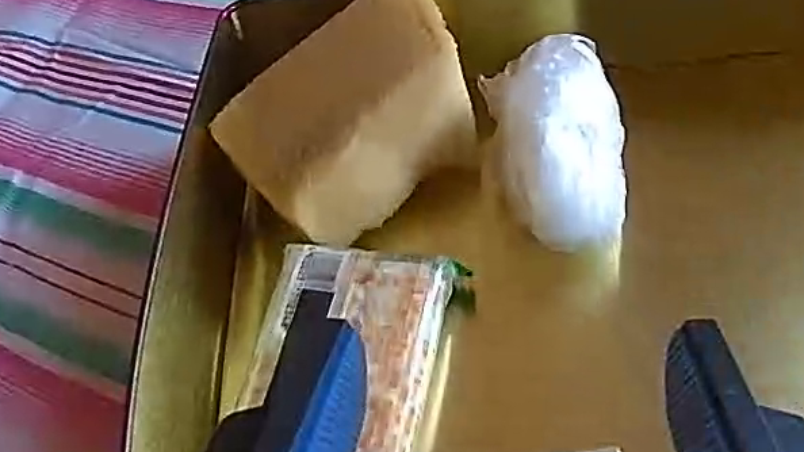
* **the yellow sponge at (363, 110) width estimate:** 7.4 centimeters
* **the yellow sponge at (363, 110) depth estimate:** 24.4 centimeters
